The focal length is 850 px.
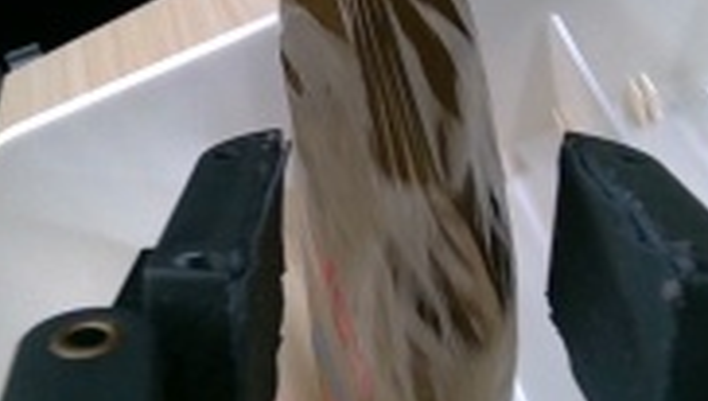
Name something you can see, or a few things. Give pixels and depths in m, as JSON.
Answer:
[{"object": "pouch", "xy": [402, 255], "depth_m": 0.109}]

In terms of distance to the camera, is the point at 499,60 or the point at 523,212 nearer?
the point at 499,60

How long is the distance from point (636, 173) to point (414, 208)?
26 mm

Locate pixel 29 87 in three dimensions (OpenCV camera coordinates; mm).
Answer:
(-153, -53, 392)

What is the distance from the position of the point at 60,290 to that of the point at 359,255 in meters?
0.17

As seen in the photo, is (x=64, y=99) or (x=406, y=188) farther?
(x=64, y=99)

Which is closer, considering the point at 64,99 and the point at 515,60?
the point at 515,60

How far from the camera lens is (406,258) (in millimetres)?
109

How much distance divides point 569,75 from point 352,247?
0.478 feet

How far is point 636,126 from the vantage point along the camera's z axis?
26.5 cm

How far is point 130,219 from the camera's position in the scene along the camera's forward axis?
10.33 inches

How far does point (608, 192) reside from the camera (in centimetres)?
8.7

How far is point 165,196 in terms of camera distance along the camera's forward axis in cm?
25.7

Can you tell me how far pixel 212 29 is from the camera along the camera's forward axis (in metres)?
0.37

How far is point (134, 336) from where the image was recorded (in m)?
0.07

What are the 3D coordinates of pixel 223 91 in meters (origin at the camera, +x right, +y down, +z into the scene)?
(-0.036, -0.030, 0.230)

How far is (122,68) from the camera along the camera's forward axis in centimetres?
37.6

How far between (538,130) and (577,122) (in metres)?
0.02
